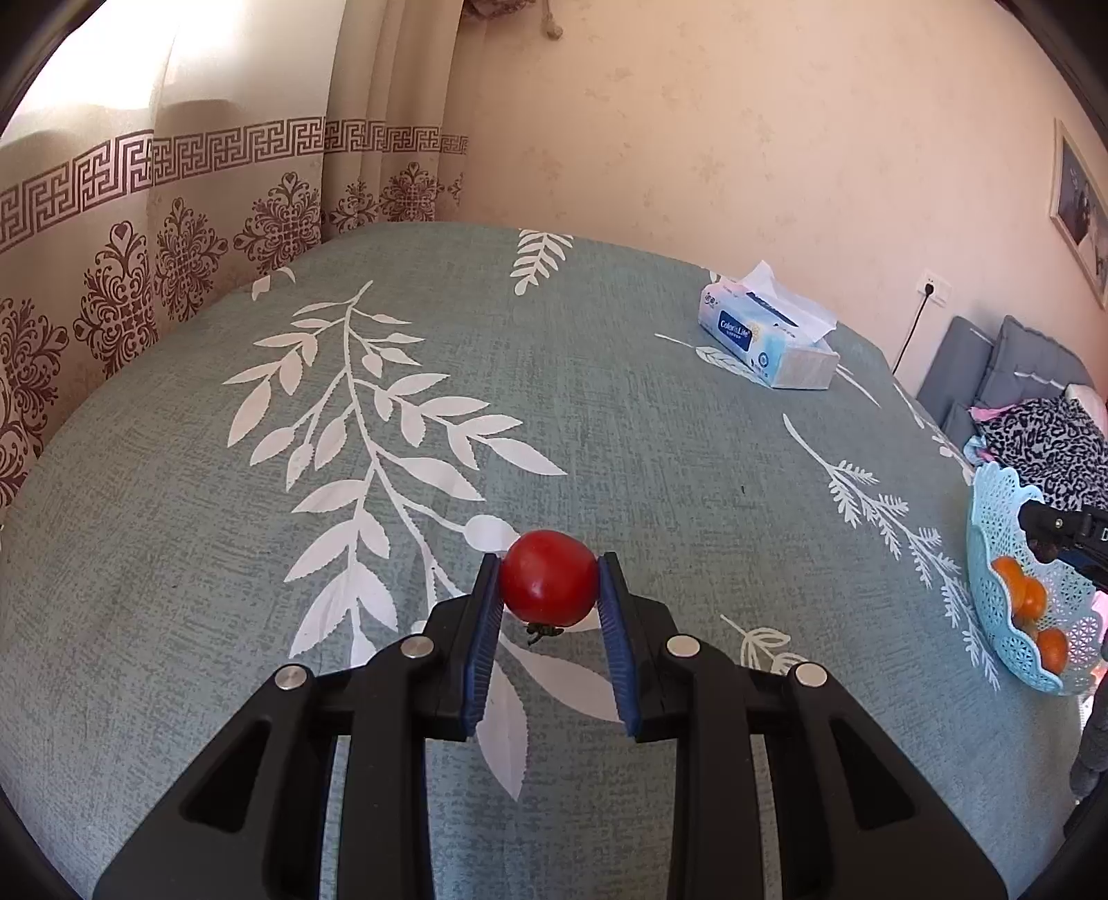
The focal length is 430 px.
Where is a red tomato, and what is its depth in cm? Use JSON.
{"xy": [548, 573], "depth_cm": 10.6}
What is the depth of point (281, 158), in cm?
32.1
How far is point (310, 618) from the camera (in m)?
0.128
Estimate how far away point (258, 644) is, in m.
0.113
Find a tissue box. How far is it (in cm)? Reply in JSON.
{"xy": [736, 317], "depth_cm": 34.3}
